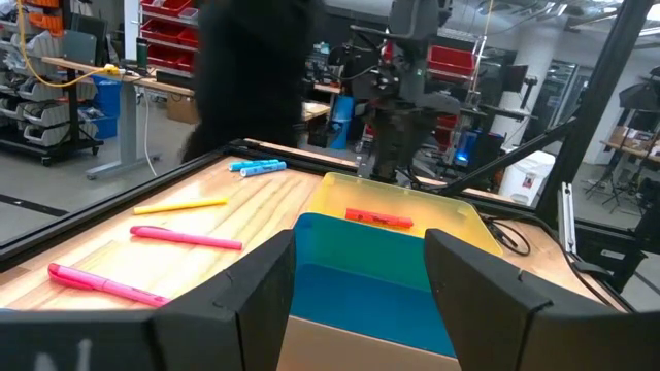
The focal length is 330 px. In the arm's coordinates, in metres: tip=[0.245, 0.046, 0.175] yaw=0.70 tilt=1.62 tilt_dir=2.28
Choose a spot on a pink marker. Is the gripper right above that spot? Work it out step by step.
Pink marker: pixel (67, 276)
Spot straight below the gripper: below the picture
Offset right in the picture ≈ -0.237 m
Offset up in the picture ≈ 0.180 m
Picture right, in the arm's axes = (cos(yaw), sin(yaw)) = (cos(0.70), sin(0.70)) = (0.765, 0.644)
Picture up, in the arm's axes = (-sin(yaw), cos(yaw)) = (-0.644, 0.765)
Move = offset right × picture right + offset up × picture up = -0.237 × (0.765, 0.644) + 0.180 × (-0.644, 0.765) = (-0.297, -0.015) m
Goal = tip + move = (0.245, 0.046) + (-0.297, -0.015) = (-0.052, 0.031) m
Distance to move = √((-0.297)² + (-0.015)²) = 0.297 m
Lined up (within 0.02 m)? 0.297 ≥ 0.02, so no
